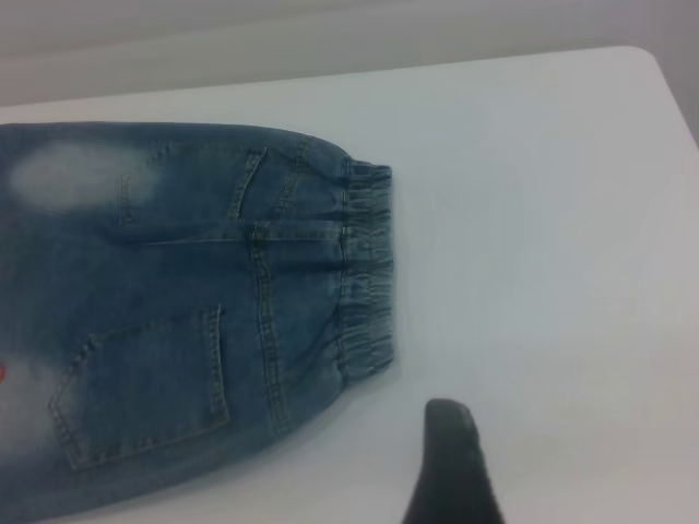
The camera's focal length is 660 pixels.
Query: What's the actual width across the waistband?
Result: 1.5 inches.
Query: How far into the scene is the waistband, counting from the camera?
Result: 21.2 inches.
